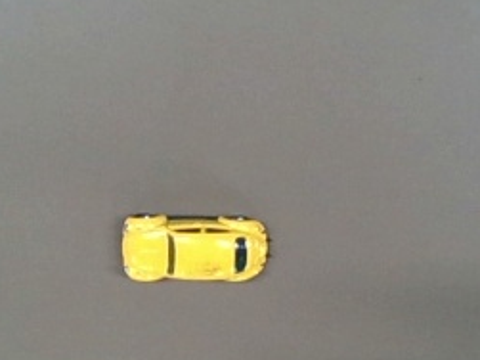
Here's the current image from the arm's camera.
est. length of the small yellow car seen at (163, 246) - 10.4 centimeters
